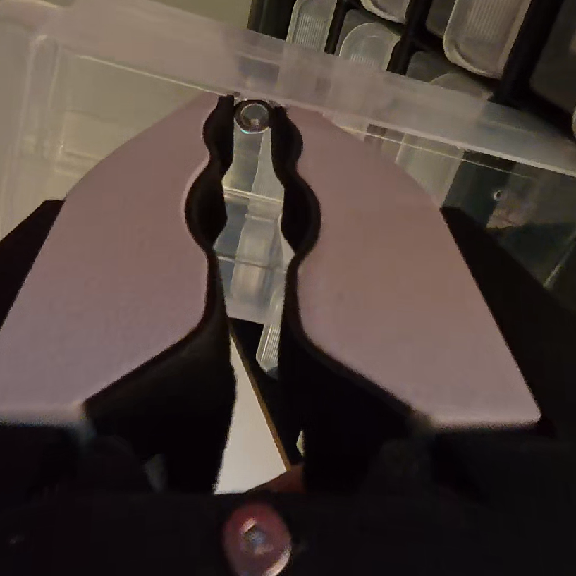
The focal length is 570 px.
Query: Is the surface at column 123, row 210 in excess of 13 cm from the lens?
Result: No
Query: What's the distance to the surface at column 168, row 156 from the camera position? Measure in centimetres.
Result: Approx. 10.0 cm
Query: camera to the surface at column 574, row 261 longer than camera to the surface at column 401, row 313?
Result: Yes
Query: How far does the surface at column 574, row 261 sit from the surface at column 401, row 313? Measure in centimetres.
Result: Approx. 6.8 cm
